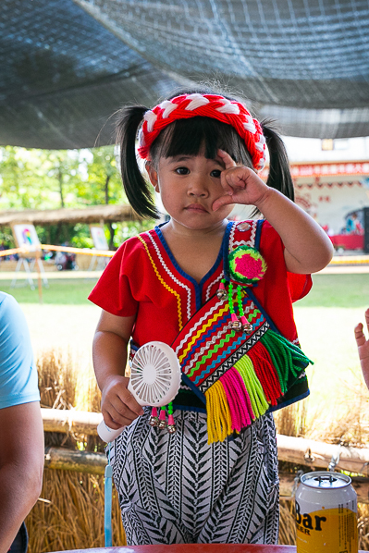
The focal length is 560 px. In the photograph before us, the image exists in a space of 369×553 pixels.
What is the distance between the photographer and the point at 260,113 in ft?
9.01

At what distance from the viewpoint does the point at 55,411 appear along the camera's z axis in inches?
96.0

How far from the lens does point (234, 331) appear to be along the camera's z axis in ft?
3.92

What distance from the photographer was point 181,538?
118 cm

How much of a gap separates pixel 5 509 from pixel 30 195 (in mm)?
19263

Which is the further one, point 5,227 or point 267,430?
point 5,227

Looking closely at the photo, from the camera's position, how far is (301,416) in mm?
2293

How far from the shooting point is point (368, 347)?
3.61 feet

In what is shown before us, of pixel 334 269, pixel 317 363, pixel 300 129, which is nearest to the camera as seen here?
pixel 300 129

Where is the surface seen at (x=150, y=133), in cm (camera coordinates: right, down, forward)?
(-8, -32, 127)

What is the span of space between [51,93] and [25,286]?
954 centimetres

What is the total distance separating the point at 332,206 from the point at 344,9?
49.3ft

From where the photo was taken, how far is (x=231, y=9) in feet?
7.44

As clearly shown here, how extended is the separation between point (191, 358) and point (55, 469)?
149 centimetres

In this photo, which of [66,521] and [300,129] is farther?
[300,129]

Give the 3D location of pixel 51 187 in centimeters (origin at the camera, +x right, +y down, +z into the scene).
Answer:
(-440, -295, 1863)

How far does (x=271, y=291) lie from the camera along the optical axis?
4.05ft

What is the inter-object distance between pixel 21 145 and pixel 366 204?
48.9 ft

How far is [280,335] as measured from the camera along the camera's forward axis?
1.22 m

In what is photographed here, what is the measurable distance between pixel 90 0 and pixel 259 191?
5.24 ft

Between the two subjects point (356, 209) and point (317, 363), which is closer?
point (317, 363)

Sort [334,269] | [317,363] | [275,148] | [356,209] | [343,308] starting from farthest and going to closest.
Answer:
1. [356,209]
2. [334,269]
3. [343,308]
4. [317,363]
5. [275,148]

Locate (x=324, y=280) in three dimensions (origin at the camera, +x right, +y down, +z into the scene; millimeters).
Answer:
(2637, 78, 10608)
